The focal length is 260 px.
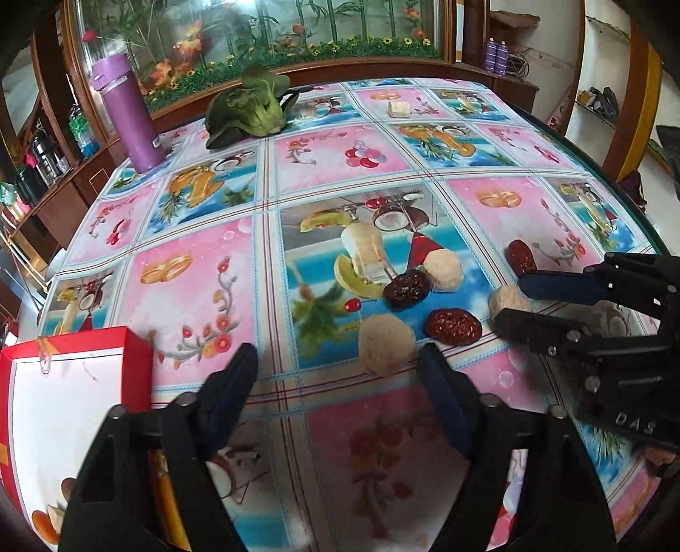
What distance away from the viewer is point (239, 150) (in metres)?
0.279

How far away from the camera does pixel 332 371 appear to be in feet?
0.403

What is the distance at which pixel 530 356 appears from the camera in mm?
113

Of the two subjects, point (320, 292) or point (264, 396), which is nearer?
point (264, 396)

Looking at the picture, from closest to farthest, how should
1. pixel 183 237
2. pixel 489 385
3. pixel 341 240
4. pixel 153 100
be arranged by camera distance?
pixel 489 385 < pixel 341 240 < pixel 183 237 < pixel 153 100

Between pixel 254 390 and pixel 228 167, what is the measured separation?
0.242 meters

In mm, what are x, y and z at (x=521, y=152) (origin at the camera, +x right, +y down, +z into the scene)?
(242, -167, 249)

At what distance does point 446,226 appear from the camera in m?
0.174

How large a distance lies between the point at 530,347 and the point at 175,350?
0.639ft

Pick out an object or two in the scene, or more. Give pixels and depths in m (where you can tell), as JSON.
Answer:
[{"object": "leafy green vegetable", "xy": [249, 106], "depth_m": 0.250}, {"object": "table", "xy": [204, 272], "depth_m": 0.168}, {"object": "red box", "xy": [77, 382]}, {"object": "pale round cake", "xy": [386, 346], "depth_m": 0.113}, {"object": "purple bottle", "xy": [128, 115]}, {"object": "dark date", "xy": [406, 290], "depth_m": 0.131}]

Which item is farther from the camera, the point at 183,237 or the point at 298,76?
the point at 298,76

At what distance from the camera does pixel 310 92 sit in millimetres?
380

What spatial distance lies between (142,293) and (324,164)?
19.7 cm

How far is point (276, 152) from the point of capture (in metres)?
0.262

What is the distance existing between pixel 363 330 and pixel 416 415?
0.160 feet

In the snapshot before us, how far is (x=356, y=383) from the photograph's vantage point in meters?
0.118

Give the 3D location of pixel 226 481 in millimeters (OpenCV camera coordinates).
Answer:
(-54, 98, 90)

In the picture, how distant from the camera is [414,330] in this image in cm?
13.1
